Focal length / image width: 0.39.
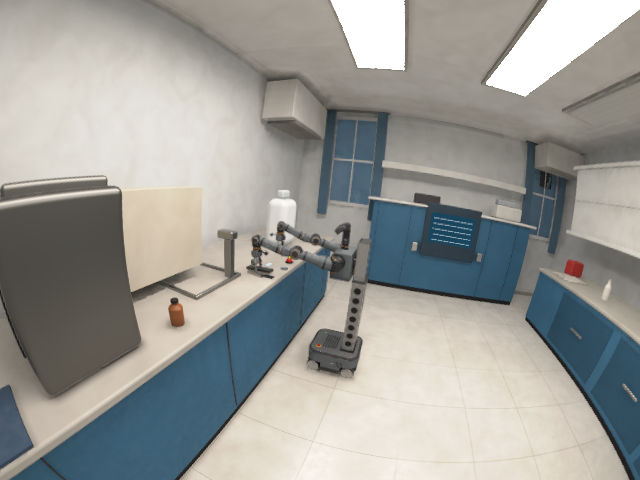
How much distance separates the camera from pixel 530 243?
389.9cm

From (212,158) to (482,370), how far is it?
3.829 metres

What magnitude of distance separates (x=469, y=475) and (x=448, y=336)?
1.972 m

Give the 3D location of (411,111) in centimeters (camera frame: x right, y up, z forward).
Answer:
(170.3, 239.1, 394.5)

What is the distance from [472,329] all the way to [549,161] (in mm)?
3378

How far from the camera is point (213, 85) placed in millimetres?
2180

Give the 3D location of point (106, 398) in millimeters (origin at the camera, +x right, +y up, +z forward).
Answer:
(-745, -553, 498)

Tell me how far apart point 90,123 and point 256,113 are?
7.800 feet

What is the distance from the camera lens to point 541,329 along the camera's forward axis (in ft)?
8.109

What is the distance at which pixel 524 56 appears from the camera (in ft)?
4.052

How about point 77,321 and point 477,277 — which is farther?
point 477,277

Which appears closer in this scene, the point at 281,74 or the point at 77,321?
the point at 77,321

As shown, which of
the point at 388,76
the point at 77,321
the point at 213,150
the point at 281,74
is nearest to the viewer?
the point at 77,321

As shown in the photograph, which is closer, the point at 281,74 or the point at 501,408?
the point at 501,408

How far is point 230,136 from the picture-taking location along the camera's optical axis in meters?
2.716

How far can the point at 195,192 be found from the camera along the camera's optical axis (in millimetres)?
1493

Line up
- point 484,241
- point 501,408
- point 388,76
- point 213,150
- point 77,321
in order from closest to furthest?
point 77,321, point 501,408, point 213,150, point 388,76, point 484,241

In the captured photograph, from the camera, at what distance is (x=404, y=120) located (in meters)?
4.293

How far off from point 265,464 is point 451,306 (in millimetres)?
3574

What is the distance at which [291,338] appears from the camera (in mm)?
2477

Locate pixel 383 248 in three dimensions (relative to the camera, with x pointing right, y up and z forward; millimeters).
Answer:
(1099, -147, 4169)

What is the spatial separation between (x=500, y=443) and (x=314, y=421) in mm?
1537

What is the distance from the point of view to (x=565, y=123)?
2.075m
